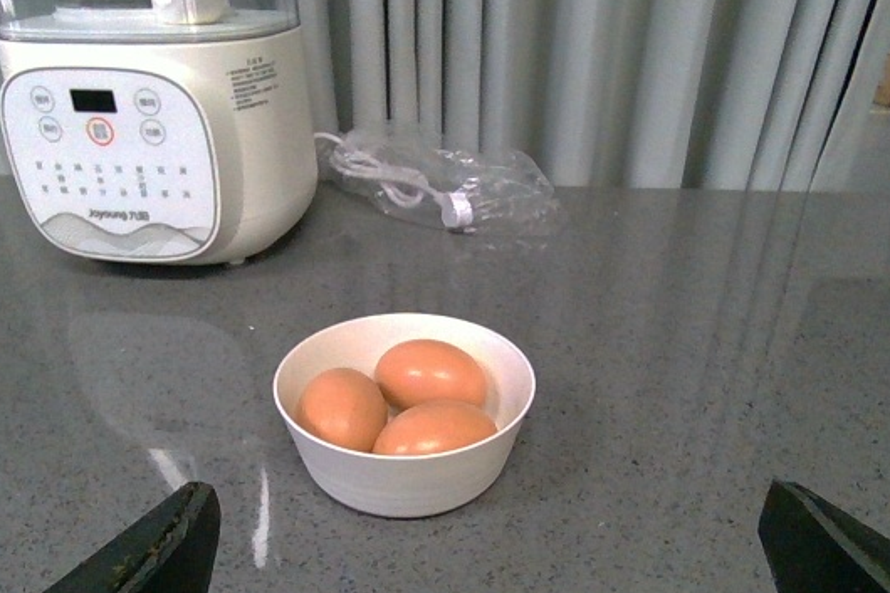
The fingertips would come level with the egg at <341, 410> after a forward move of 6.7in.
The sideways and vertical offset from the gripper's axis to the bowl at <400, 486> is 0.7in to the left and 4.5in down.
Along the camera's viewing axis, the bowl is 10.7in out.
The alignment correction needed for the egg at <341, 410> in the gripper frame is 1.8in to the left and 4.1in down.
